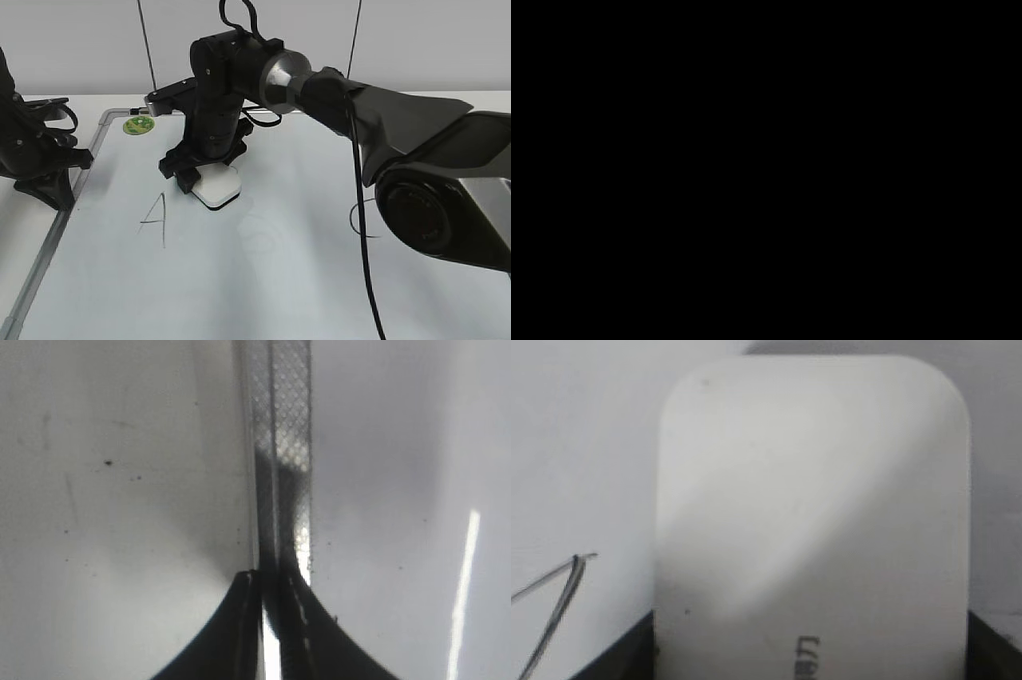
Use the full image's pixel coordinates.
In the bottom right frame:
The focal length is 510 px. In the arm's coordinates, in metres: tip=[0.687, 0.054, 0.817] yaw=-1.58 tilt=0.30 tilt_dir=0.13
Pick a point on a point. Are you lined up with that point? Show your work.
Point: at (559, 612)
Going straight down, the gripper lands at: (805, 640)
Offset right in the image ~ -0.073 m
Offset up in the image ~ -0.002 m
Image right, in the arm's axes = (cos(yaw), sin(yaw)) = (cos(-1.58), sin(-1.58)) = (-0.009, -1.000)
Image up, in the arm's axes = (-sin(yaw), cos(yaw)) = (1.000, -0.009)
Move = offset right * image right + offset up * image up = -0.073 * (-0.009, -1.000) + (-0.002) * (1.000, -0.009) = (-0.001, 0.073) m
New position = tip + move = (0.687, 0.054) + (-0.001, 0.073) = (0.686, 0.127) m
Distance to move = sqrt((-0.001)**2 + 0.073**2) = 0.073 m
Lined up (within 0.02 m)? 0.073 >= 0.02, so no
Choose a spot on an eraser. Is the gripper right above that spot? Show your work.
Eraser: at (808, 585)
Going straight down, the gripper lands at: (805, 640)
Offset right in the image ~ 0.002 m
Offset up in the image ~ 0.018 m
Image right, in the arm's axes = (cos(yaw), sin(yaw)) = (cos(-1.58), sin(-1.58)) = (-0.009, -1.000)
Image up, in the arm's axes = (-sin(yaw), cos(yaw)) = (1.000, -0.009)
Move = offset right * image right + offset up * image up = 0.002 * (-0.009, -1.000) + 0.018 * (1.000, -0.009) = (0.018, -0.002) m
New position = tip + move = (0.687, 0.054) + (0.018, -0.002) = (0.705, 0.052) m
Distance to move = sqrt(0.018**2 + (-0.002)**2) = 0.018 m
Lined up (within 0.02 m)? 0.018 < 0.02, so yes
